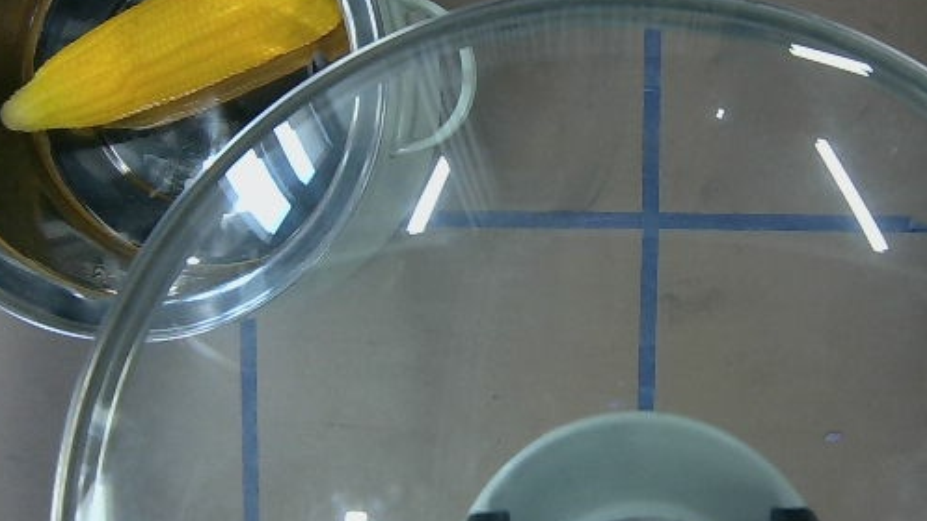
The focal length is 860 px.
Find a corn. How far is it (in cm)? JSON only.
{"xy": [228, 30], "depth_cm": 41.4}
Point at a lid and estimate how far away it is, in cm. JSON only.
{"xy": [712, 211], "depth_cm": 48.3}
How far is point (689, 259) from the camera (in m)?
0.494
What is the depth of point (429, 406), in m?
0.473
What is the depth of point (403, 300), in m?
0.437
